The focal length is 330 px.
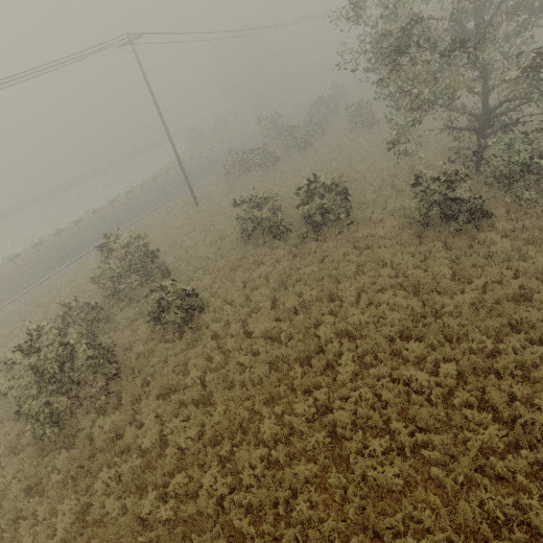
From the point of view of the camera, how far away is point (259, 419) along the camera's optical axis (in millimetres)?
9798

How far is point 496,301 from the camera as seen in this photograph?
10.6m

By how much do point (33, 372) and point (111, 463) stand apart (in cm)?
411

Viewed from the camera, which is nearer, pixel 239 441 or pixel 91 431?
pixel 239 441

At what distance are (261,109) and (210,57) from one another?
44.0 feet

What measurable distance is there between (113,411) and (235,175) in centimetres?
2237

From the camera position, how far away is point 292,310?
13.1 metres

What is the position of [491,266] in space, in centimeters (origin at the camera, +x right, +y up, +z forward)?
(768, 23, 1198)

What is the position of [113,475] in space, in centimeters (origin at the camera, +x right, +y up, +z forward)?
(-425, -541, 924)

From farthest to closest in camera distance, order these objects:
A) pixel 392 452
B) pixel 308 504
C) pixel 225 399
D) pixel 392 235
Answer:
1. pixel 392 235
2. pixel 225 399
3. pixel 392 452
4. pixel 308 504

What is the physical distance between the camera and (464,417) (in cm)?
828

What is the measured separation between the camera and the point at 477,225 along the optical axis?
43.0 feet

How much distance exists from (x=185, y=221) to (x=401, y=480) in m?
20.5

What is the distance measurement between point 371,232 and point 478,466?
9952 mm

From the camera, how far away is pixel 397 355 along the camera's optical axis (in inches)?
401

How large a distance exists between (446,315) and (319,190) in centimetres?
774

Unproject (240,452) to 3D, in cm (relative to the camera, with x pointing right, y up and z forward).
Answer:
(-79, -449, 871)

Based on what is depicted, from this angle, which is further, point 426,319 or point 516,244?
point 516,244

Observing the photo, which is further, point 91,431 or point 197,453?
point 91,431

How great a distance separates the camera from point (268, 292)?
13777 mm

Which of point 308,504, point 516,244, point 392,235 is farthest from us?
point 392,235

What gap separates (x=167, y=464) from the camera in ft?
28.9

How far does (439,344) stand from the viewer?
1002cm
